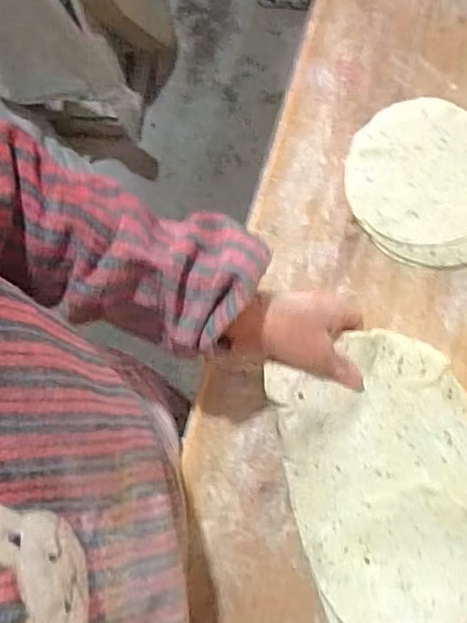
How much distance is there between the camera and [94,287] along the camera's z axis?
385mm

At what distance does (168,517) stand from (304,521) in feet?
0.536

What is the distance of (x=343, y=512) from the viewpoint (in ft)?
1.494

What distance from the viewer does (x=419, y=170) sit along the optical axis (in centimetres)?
53.4

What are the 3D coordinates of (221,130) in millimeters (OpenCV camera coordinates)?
(-23, -526, 1621)

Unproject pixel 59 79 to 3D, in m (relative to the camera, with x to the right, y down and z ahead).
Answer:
(-0.377, -0.522, 1.295)

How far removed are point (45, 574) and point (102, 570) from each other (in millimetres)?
58

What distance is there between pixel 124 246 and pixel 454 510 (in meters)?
0.324

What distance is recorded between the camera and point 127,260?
37.2 cm

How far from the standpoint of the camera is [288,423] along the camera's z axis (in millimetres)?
436

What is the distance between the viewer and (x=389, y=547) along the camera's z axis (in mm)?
440

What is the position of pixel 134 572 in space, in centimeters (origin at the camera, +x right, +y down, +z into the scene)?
(-4.7, 13.2, 30.6)

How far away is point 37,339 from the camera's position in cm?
26.0

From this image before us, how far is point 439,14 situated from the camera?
1.973ft

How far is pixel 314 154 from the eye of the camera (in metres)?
0.564
